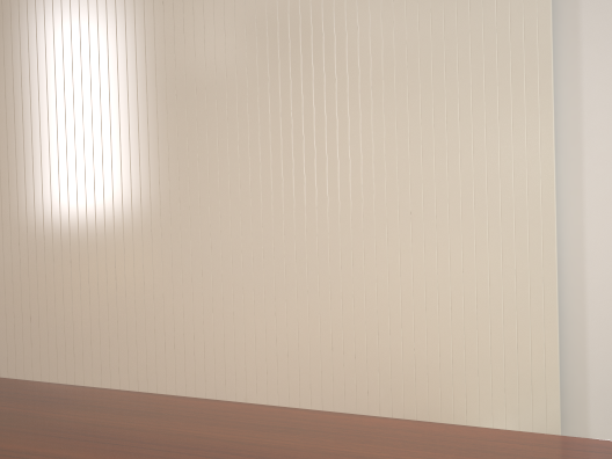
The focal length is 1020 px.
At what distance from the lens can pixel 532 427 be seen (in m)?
3.92

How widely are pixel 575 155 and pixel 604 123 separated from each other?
16cm

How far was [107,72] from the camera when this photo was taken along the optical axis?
4.59m

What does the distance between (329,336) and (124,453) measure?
2899 millimetres

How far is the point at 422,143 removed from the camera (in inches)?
157

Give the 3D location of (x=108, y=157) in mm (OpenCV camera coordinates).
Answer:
(-900, -330, 4632)

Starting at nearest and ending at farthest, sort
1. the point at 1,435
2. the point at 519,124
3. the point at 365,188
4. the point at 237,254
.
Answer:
the point at 1,435 < the point at 519,124 < the point at 365,188 < the point at 237,254

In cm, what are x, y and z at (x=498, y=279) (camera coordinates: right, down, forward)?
(73, 19, 392)

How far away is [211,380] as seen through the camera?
4.50 m

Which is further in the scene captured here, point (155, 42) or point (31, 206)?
point (31, 206)

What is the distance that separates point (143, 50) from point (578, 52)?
188 centimetres

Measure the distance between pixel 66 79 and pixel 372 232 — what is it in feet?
5.42

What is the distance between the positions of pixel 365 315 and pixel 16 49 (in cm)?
211

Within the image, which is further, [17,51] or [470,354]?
[17,51]

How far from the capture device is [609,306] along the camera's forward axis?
382 centimetres

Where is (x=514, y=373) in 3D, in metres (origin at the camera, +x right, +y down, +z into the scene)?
(0.78, 0.54, 3.93)

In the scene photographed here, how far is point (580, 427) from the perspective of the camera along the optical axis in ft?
12.8

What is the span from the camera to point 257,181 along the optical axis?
4.31 meters

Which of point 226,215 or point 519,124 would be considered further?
point 226,215

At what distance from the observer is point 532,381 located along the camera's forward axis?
3.90 metres

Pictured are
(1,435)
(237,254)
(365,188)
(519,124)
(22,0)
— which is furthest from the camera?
(22,0)

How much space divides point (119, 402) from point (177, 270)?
9.55 ft

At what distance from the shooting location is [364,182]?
4110 millimetres
